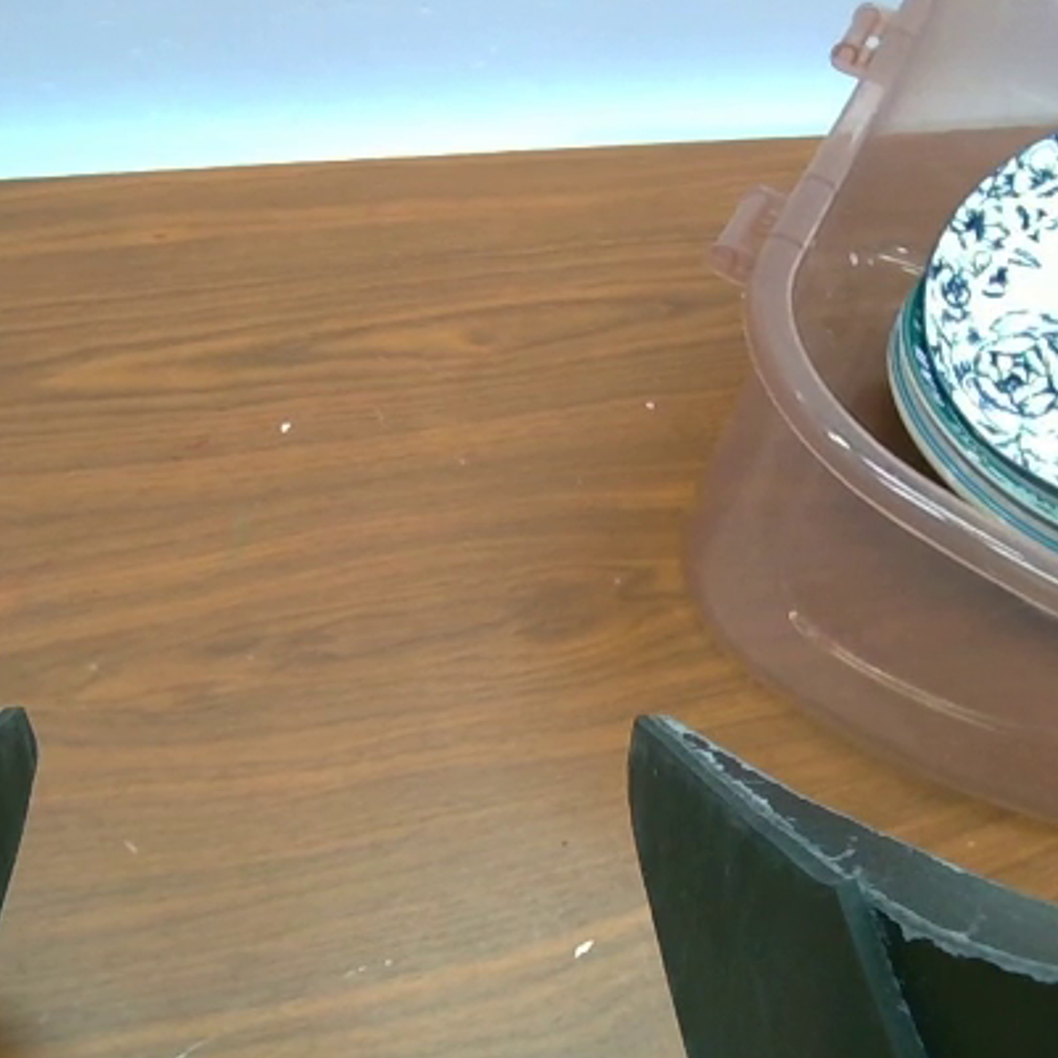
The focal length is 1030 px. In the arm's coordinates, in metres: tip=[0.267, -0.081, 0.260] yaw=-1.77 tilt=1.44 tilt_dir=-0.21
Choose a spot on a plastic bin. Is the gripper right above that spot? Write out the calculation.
Plastic bin: pixel (966, 653)
Where the gripper would land: (301, 1049)
Error right in the image ≈ 0.225 m
Error up in the image ≈ 0.113 m
Image right, in the arm's axes = (cos(yaw), sin(yaw)) = (cos(-1.77), sin(-1.77)) = (-0.198, -0.980)
Image up, in the arm's axes = (-sin(yaw), cos(yaw)) = (0.980, -0.198)
Move = error right × image right + error up × image up = 0.225 × (-0.198, -0.980) + 0.113 × (0.980, -0.198) = (0.066, -0.243) m
New position = tip + move = (0.267, -0.081) + (0.066, -0.243) = (0.333, -0.324) m
Distance to move = √(0.066² + (-0.243)²) = 0.252 m
Lined up (within 0.02 m)? 0.252 ≥ 0.02, so no
